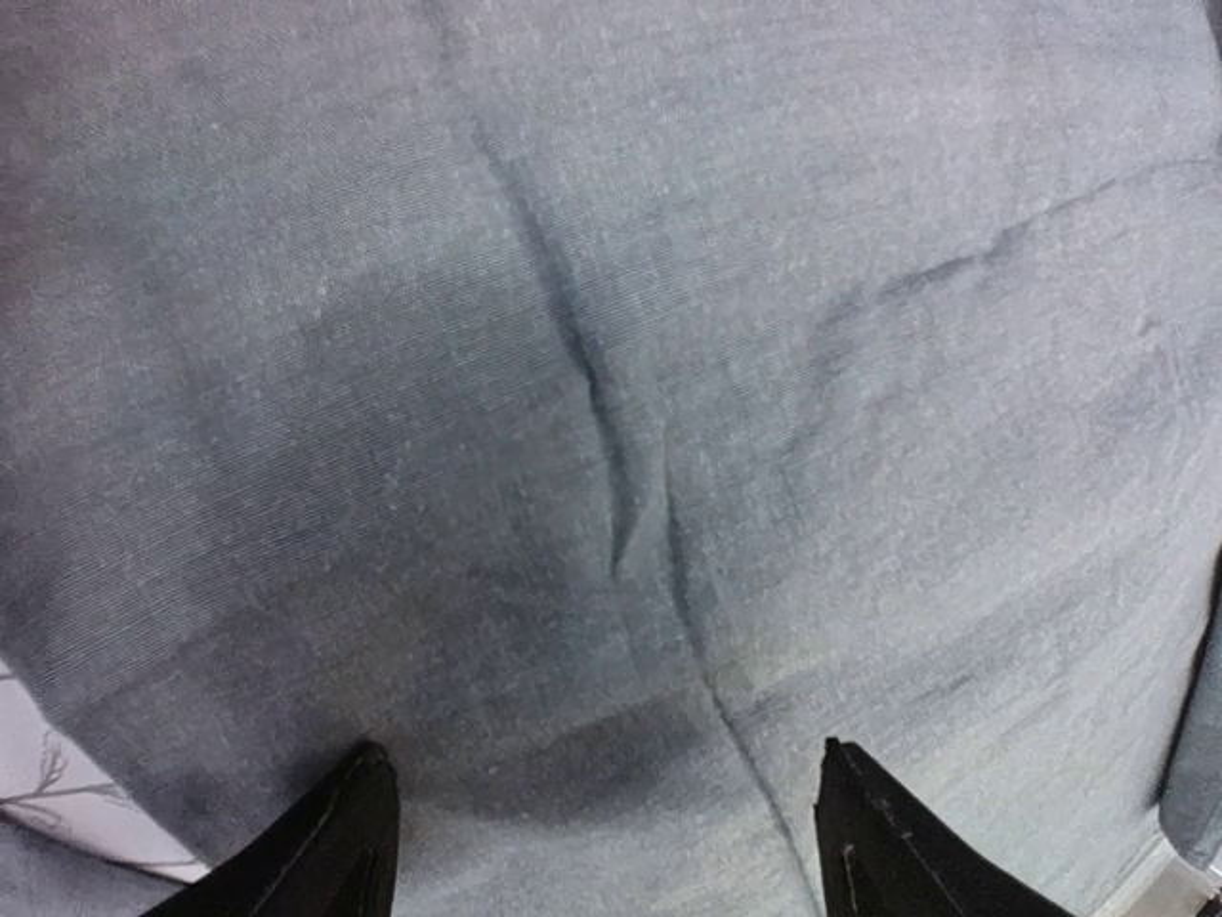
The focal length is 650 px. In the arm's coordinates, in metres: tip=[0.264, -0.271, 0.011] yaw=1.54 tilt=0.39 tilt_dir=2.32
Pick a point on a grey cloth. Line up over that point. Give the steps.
Grey cloth: at (587, 405)
Where the gripper would land: (592, 747)
Offset right in the picture ≈ 0.000 m
Offset up in the picture ≈ 0.058 m
Picture right, in the arm's axes = (cos(yaw), sin(yaw)) = (cos(1.54), sin(1.54)) = (0.031, 1.000)
Picture up, in the arm's axes = (-sin(yaw), cos(yaw)) = (-1.000, 0.031)
Move = offset right * picture right + offset up * picture up = 0.000 * (0.031, 1.000) + 0.058 * (-1.000, 0.031) = (-0.058, 0.002) m
New position = tip + move = (0.264, -0.271) + (-0.058, 0.002) = (0.206, -0.269) m
Length of the move = sqrt((-0.058)^2 + 0.002^2) = 0.058 m
Already lined up (within 0.02 m)? 0.058 >= 0.02, so no
